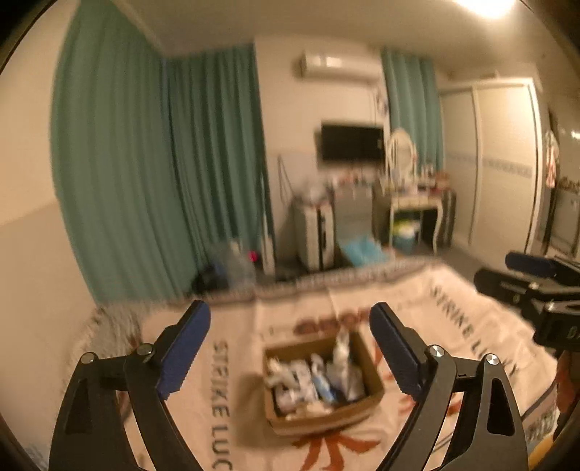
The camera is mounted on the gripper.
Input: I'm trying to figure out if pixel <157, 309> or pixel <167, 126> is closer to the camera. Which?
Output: pixel <157, 309>
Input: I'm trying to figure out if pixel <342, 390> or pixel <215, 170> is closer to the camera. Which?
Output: pixel <342, 390>
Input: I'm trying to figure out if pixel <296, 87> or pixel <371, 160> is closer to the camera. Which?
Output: pixel <296, 87>
